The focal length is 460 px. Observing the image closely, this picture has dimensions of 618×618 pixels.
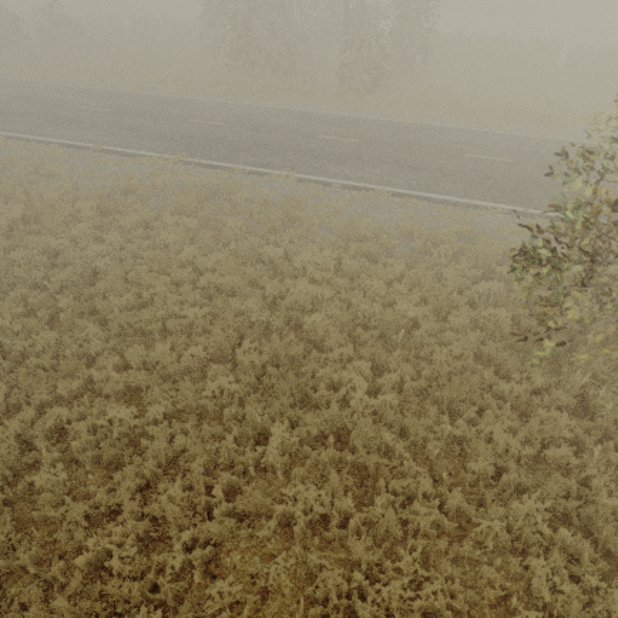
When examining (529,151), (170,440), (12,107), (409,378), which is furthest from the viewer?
(12,107)

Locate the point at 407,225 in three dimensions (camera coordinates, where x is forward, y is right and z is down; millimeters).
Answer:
(12482, 2770, -2268)

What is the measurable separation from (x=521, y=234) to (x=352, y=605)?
422 inches

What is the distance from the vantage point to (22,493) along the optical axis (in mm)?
7264

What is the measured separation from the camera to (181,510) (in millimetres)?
6595

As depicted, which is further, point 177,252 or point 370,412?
point 177,252

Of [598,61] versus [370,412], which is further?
[598,61]

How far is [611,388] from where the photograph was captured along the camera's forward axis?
7582 millimetres

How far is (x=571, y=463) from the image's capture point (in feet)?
23.2

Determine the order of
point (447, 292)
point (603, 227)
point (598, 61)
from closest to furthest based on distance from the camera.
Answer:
point (603, 227) → point (447, 292) → point (598, 61)

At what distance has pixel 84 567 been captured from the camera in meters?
6.15

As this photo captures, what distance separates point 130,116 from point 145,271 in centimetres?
1260

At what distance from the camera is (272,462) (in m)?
7.14

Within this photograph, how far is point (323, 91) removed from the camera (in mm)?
24989

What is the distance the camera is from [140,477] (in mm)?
6910

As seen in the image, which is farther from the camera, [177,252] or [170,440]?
[177,252]

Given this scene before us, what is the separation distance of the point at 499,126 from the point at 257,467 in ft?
62.1

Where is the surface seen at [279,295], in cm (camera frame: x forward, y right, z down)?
(1086, -64, -29)

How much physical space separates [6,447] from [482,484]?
7.46 m

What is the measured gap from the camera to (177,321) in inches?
393

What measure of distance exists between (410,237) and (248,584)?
9.54 meters
